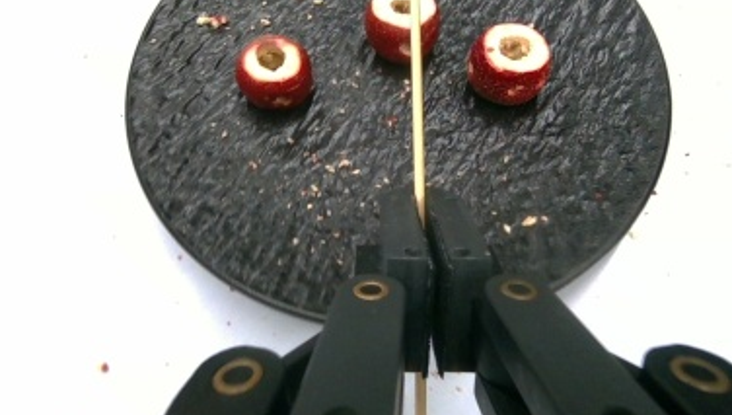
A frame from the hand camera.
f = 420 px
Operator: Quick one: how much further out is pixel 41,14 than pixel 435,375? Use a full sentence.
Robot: Subtracting the depth of pixel 435,375 from that of pixel 41,14 gives 7.4cm.
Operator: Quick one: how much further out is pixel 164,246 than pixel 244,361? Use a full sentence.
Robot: Subtracting the depth of pixel 244,361 from that of pixel 164,246 gives 10.3cm.
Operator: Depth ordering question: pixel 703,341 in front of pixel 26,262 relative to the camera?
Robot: Yes.
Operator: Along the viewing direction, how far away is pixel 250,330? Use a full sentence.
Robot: Measured from the camera, pixel 250,330 is 15.1cm away.
